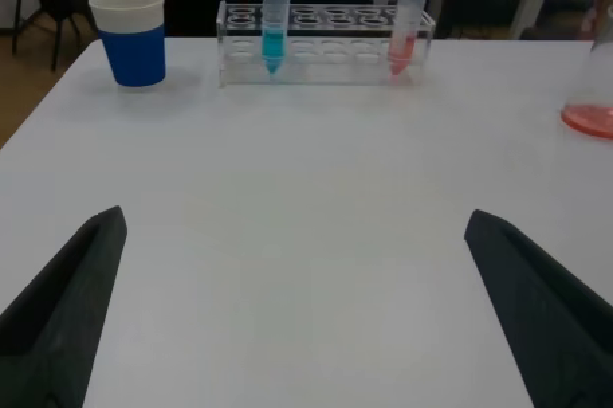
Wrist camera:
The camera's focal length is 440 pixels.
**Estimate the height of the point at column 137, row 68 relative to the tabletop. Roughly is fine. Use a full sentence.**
Relative to the tabletop, the height of the point at column 137, row 68 is 1in.

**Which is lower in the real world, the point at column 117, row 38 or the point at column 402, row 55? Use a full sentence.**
The one that's lower is the point at column 402, row 55.

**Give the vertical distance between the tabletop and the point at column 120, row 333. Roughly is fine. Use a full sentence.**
Measured up from the tabletop, the point at column 120, row 333 is at 0in.

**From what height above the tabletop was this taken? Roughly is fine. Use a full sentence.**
The lens's height over the tabletop is 9in.

